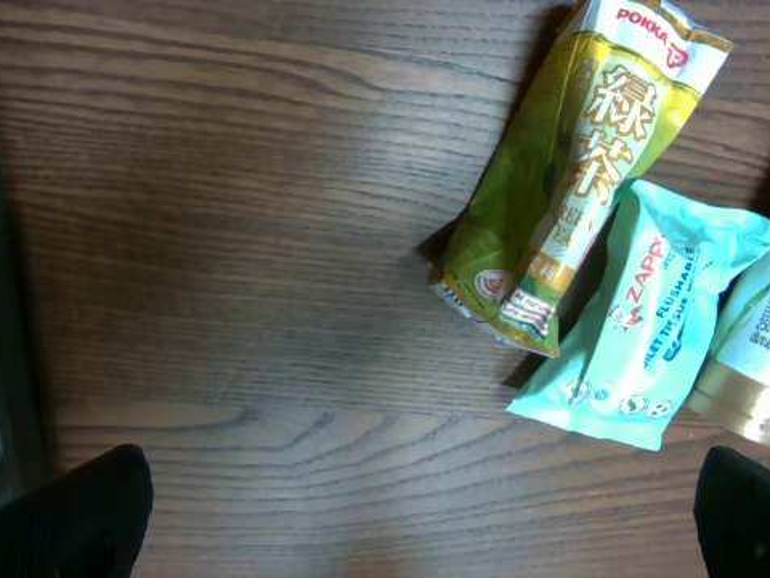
Q: how far do my fingers have to go to hit the green foil drink pouch at pixel x=631, y=65, each way
A: Right 2.9 inches / up 2.5 inches / forward 4.6 inches
Q: left/right distance from the fingertips to the pale teal plastic packet at pixel x=607, y=392
A: Right 3.4 inches
Q: tcp to the pale teal plastic packet at pixel x=607, y=392 along the approach axis, how far
A: 4.6 inches
